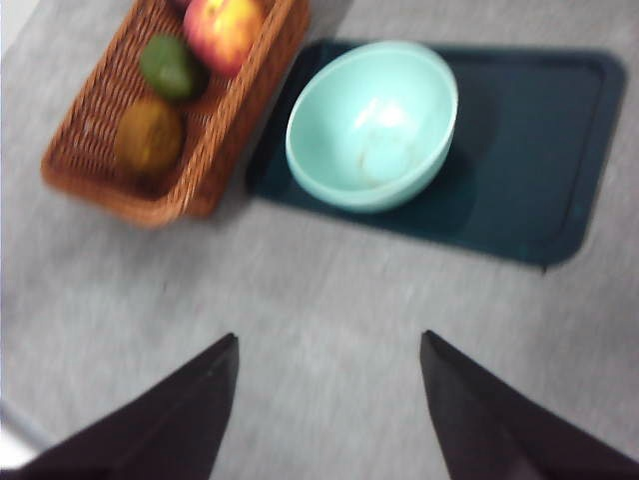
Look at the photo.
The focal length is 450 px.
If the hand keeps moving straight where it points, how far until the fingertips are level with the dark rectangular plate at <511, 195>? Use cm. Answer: 19.4
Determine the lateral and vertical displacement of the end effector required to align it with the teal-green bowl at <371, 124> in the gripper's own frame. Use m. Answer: right: 0.035, up: 0.027
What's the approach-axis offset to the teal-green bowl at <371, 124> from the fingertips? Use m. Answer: 0.266
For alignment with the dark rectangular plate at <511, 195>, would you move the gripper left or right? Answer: right
